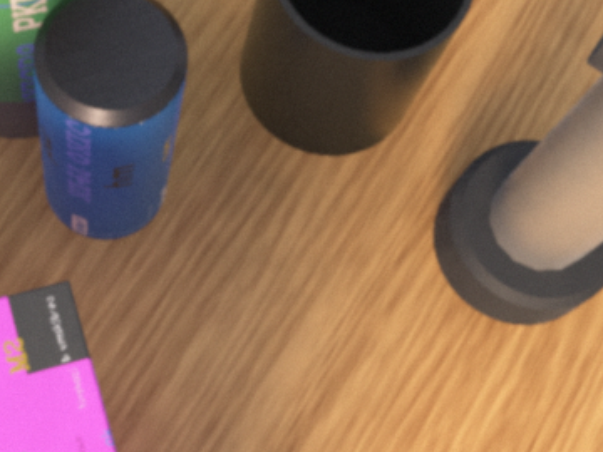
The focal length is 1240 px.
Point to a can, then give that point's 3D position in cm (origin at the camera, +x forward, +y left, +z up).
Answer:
[108,107], at (40.8, 6.4, 3.9)

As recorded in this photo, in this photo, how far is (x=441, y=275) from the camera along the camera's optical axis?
553mm

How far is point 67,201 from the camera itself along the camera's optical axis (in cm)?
49.5

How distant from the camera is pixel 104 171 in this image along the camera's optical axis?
45.0 cm

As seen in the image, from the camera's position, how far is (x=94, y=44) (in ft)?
1.360

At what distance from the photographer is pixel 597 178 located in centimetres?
43.7
